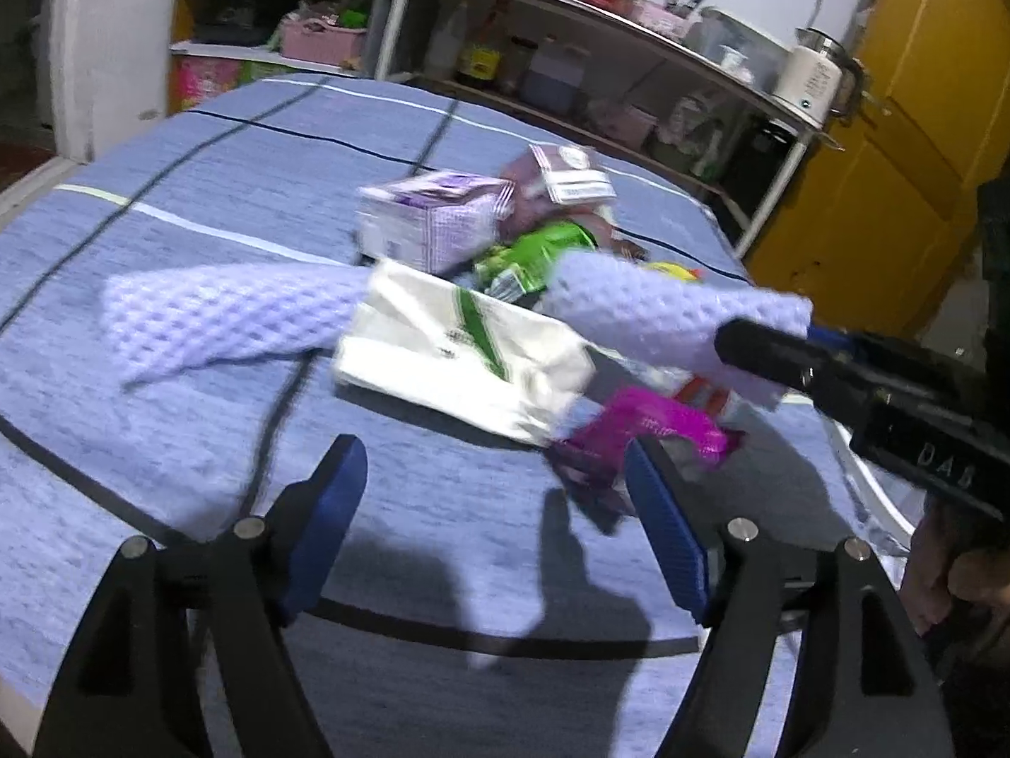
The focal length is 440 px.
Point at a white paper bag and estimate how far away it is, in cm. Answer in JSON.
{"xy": [427, 341], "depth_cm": 15.0}
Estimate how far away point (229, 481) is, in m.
0.12
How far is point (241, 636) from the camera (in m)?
0.04
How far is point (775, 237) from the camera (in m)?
1.06
